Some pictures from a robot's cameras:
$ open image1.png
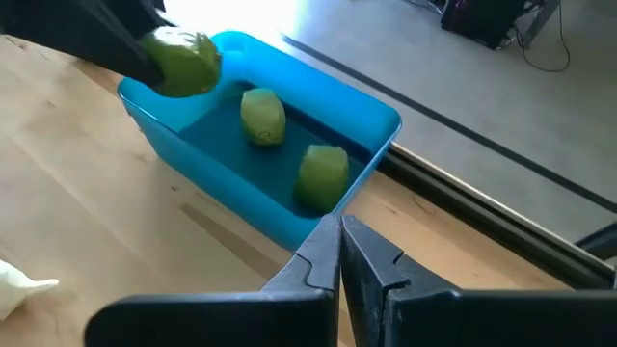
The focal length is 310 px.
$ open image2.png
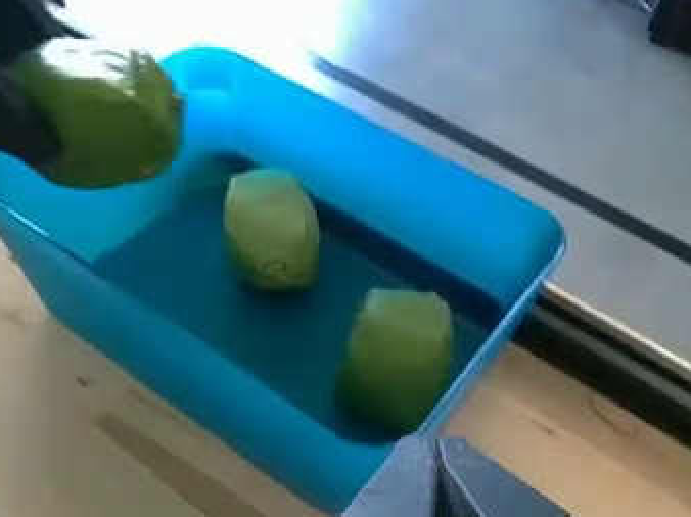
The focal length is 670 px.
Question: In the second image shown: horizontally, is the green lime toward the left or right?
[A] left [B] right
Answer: A

